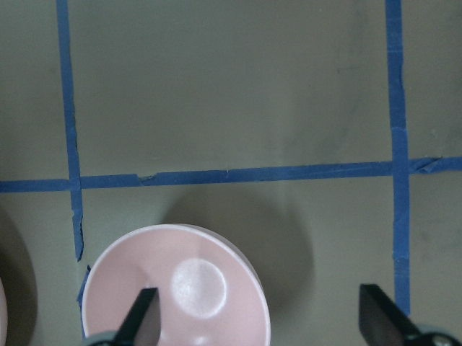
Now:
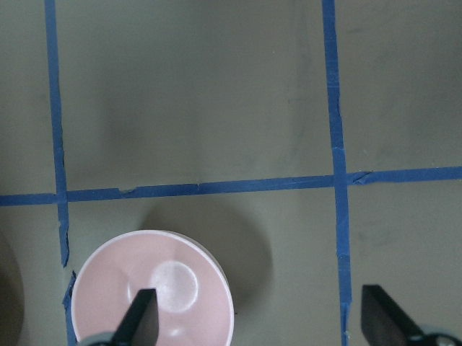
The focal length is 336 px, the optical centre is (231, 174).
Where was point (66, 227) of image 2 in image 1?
[80, 217]
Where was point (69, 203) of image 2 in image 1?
[83, 190]
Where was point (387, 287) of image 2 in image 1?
[455, 299]
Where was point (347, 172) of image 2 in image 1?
[410, 158]
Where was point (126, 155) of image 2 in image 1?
[145, 136]
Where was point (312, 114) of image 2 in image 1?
[368, 87]
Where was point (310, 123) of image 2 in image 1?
[364, 98]
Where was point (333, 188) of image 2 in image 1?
[391, 177]
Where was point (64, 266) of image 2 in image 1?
[78, 260]
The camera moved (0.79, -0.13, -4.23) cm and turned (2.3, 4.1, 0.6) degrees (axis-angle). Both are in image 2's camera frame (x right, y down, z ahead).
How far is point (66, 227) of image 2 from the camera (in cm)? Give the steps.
In image 1: (80, 217)
Lens distortion: small
Without the rotation = (80, 217) rotated by (-2.3, -4.1, -0.6) degrees = (50, 234)
Shift in x = 50 - 66 = -16 px
Pixels from centre = 50 - 231 = -181 px
Depth = (focal length * move right - pixels from centre * move ahead) / shift = (336 * 0.79 - (-181) * (-4.23)) / (-16) = (265.44 - 765.63) / (-16) = -500.19 / (-16) = 31.3 cm
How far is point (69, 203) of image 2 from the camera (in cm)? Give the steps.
In image 1: (83, 190)
Lens distortion: small
Without the rotation = (83, 190) rotated by (-2.3, -4.1, -0.6) degrees = (53, 206)
Shift in x = 53 - 69 = -16 px
Pixels from centre = 53 - 231 = -178 px
Depth = (focal length * move right - pixels from centre * move ahead) / shift = (336 * 0.79 - (-178) * (-4.23)) / (-16) = (265.44 - 752.94) / (-16) = -487.5 / (-16) = 30.5 cm
